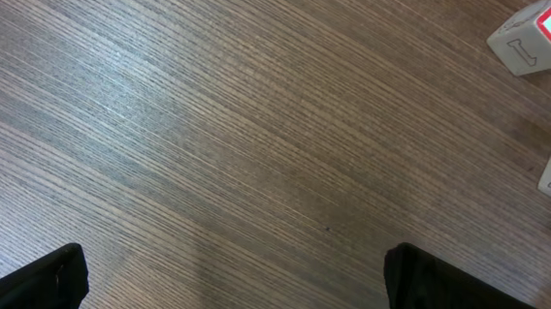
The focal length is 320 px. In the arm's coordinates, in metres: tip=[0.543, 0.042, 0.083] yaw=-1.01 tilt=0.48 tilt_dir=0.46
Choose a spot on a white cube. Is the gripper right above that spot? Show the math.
White cube: at (519, 42)
Going straight down, the gripper lands at: (232, 207)
Gap right in the image ≈ 0.160 m
Gap up in the image ≈ 0.097 m
Image right, in the arm's axes = (cos(yaw), sin(yaw)) = (cos(-1.01), sin(-1.01)) = (0.532, -0.847)
Image up, in the arm's axes = (-sin(yaw), cos(yaw)) = (0.847, 0.532)
Move = gap right * image right + gap up * image up = 0.160 * (0.532, -0.847) + 0.097 * (0.847, 0.532) = (0.167, -0.084) m
Goal = tip + move = (0.543, 0.042) + (0.167, -0.084) = (0.710, -0.042) m
Distance to move = sqrt(0.167^2 + (-0.084)^2) = 0.187 m
Lined up (within 0.02 m)? 0.187 >= 0.02, so no
